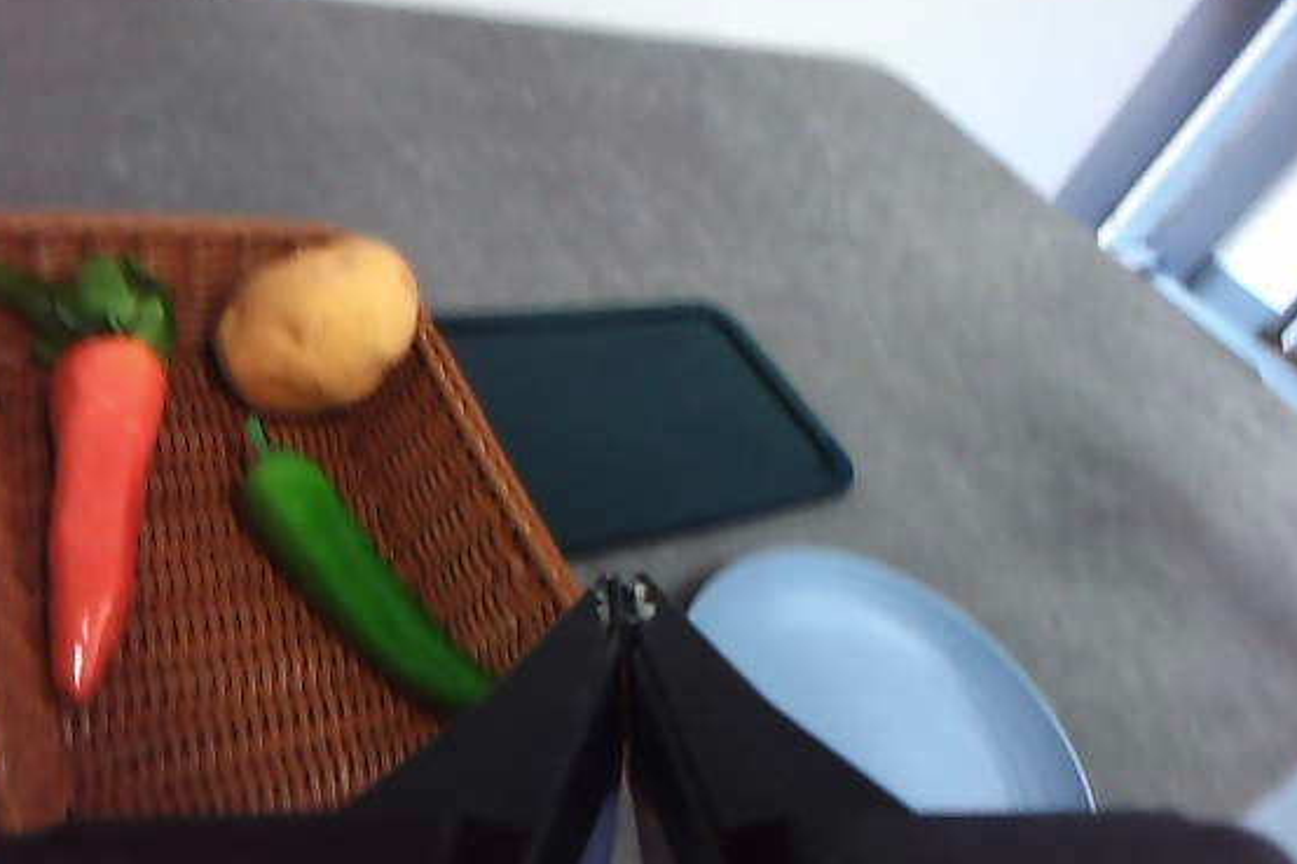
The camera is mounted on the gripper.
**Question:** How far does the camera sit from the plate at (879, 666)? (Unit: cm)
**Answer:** 51

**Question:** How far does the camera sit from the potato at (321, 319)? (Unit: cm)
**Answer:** 41

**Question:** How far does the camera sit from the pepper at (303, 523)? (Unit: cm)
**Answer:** 39

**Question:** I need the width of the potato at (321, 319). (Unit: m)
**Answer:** 0.08

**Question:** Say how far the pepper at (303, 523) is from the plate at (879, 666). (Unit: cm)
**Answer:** 28

